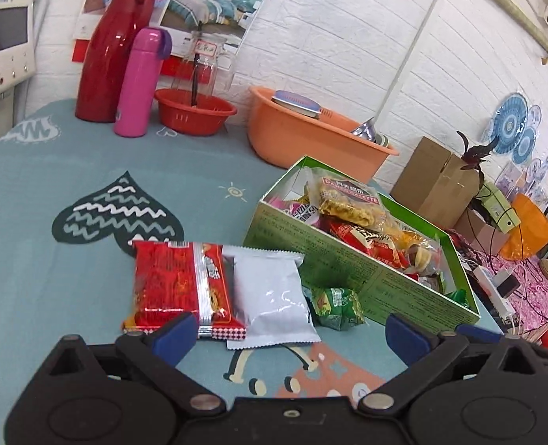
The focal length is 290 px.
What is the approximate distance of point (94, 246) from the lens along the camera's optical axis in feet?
0.81

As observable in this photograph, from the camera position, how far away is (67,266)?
0.21 meters

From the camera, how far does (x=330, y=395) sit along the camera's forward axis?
0.679 ft

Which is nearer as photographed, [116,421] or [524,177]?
[116,421]

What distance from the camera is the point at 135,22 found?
0.41m

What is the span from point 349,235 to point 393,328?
0.691 feet

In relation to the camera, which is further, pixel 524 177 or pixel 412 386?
pixel 524 177

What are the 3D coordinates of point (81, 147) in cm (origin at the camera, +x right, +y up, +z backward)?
(-31.0, 12.7, -38.8)

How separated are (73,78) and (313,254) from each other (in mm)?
689

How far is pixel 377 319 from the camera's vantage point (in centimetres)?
30.0

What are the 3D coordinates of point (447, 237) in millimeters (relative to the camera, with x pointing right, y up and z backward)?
(286, -21, -426)

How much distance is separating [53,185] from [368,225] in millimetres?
399

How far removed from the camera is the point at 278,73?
67.2 cm

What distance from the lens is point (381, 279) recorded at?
0.905 feet

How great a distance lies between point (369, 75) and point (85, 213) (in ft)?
2.50

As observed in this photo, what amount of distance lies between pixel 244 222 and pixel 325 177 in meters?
0.12

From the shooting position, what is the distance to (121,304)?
0.690 feet

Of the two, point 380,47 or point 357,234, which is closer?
point 357,234

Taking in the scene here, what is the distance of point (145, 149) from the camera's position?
1.471 ft

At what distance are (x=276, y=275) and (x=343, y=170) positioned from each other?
39.2cm

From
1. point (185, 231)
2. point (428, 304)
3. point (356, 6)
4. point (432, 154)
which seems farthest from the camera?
point (432, 154)

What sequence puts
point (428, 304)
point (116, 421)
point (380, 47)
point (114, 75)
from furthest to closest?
point (380, 47) > point (114, 75) > point (428, 304) > point (116, 421)

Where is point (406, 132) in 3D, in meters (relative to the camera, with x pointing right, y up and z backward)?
(0.428, 0.303, -0.863)
